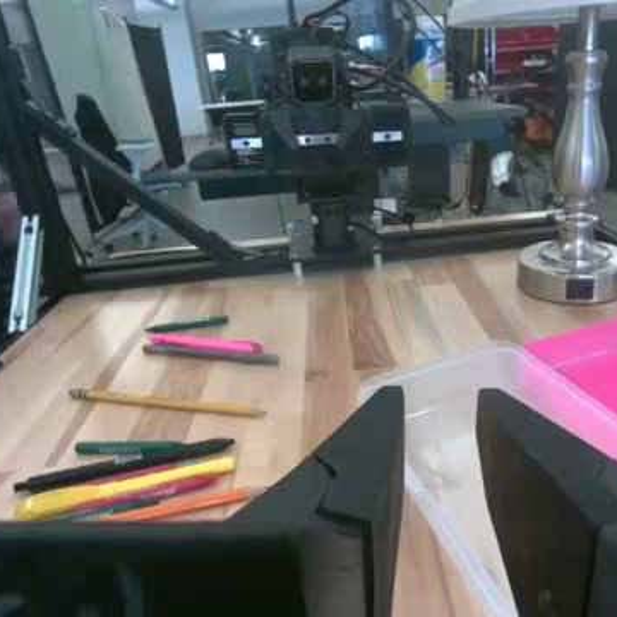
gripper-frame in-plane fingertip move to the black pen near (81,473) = Left by 22.2 cm / down by 18.0 cm
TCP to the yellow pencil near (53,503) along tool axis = 18.8 cm
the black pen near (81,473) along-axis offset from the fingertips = 21.9 cm
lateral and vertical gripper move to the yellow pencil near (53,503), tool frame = Left by 22.4 cm / down by 18.0 cm
